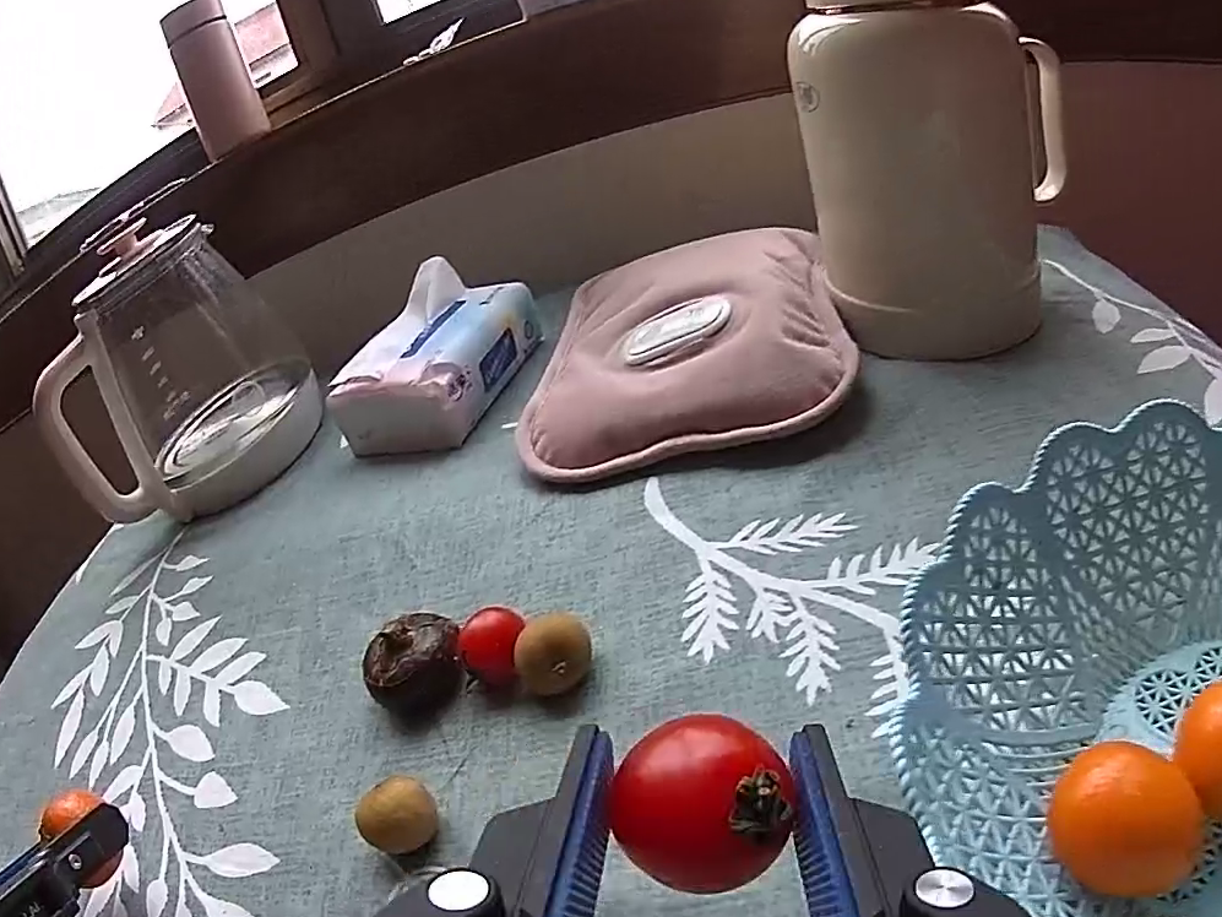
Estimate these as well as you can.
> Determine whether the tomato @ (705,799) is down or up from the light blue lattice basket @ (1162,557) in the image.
down
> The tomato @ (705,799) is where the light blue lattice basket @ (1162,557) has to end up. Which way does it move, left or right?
left
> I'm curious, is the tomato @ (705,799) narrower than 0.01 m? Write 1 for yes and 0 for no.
0
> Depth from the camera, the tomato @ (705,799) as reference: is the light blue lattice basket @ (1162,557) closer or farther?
farther
